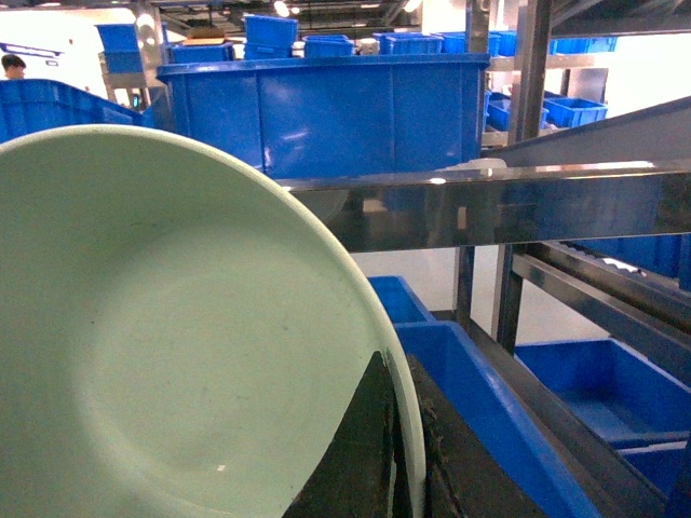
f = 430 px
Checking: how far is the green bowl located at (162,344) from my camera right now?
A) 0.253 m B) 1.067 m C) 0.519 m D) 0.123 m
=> D
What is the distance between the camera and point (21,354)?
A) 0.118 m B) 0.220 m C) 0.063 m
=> A
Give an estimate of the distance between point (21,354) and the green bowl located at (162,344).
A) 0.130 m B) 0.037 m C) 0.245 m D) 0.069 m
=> B
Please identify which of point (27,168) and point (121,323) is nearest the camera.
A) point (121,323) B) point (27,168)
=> B
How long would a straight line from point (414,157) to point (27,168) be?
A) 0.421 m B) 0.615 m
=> B
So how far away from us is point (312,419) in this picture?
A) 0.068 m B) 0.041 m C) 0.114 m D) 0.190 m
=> C
